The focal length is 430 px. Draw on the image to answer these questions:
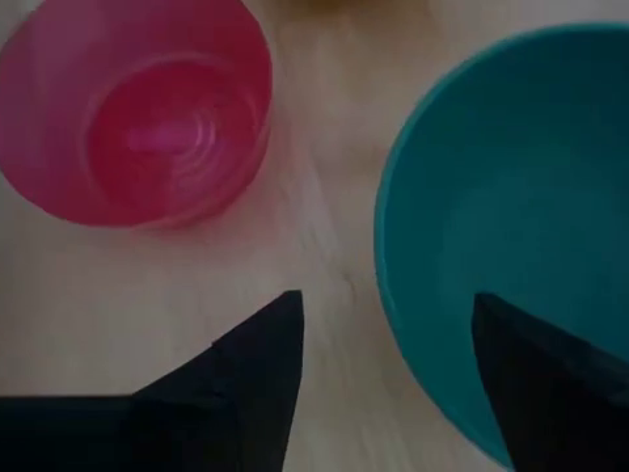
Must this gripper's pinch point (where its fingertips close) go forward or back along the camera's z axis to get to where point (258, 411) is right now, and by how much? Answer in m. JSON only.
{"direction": "back", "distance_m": 0.037}

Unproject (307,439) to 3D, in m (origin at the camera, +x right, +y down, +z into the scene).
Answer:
(-0.003, 0.087, 0.182)

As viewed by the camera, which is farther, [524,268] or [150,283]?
[150,283]

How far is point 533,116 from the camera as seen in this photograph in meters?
0.158

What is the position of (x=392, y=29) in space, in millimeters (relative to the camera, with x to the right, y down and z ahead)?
(42, -110, 224)

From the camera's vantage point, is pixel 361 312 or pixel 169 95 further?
pixel 169 95

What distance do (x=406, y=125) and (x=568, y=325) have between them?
4.30 inches

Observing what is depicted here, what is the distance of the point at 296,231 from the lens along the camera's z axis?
0.204 metres

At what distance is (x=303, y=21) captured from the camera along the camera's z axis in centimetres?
23.1

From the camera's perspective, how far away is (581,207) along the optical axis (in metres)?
0.173

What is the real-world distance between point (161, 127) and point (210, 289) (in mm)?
87

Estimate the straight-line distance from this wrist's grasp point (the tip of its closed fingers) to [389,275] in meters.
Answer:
0.018

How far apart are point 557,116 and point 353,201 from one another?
0.306ft

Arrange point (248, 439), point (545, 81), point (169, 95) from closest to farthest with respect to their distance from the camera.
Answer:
1. point (248, 439)
2. point (545, 81)
3. point (169, 95)

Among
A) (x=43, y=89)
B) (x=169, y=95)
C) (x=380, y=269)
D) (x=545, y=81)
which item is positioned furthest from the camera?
(x=169, y=95)

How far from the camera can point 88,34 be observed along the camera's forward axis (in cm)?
20.5

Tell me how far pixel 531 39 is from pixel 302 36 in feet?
0.419

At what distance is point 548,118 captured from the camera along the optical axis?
0.160m

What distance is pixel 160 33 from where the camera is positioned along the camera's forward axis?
0.712ft

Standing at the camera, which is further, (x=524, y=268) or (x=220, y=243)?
(x=220, y=243)

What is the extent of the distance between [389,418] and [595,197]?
0.128 metres

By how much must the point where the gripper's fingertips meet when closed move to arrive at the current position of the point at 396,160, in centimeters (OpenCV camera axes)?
(0.7, -4.2, 2.2)

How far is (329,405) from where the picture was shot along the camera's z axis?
18.4cm

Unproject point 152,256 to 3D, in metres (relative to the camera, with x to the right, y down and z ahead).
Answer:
(-0.077, 0.010, 0.208)

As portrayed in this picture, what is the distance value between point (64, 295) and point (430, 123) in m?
0.183

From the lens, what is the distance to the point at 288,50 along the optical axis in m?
0.227

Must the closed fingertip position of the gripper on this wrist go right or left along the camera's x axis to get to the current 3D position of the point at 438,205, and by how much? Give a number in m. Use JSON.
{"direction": "right", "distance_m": 0.030}
